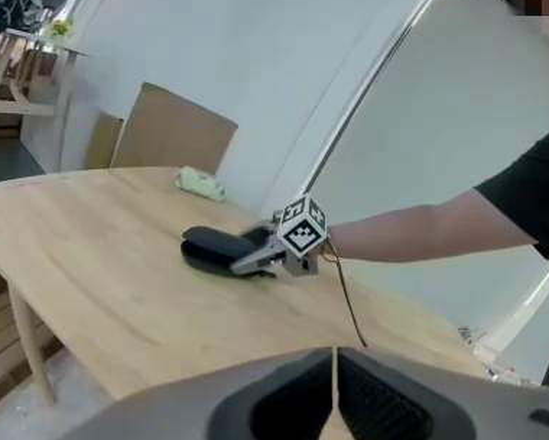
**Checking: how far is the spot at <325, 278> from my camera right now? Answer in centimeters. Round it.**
approximately 62 centimeters

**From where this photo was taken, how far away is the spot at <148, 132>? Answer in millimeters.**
approximately 1027 millimeters

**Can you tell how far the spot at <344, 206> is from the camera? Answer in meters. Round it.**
approximately 1.01 meters

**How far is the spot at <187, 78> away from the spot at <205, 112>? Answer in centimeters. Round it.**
approximately 22 centimeters

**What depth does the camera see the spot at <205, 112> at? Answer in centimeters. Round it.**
approximately 94 centimeters

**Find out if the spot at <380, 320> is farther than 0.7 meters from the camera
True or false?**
false

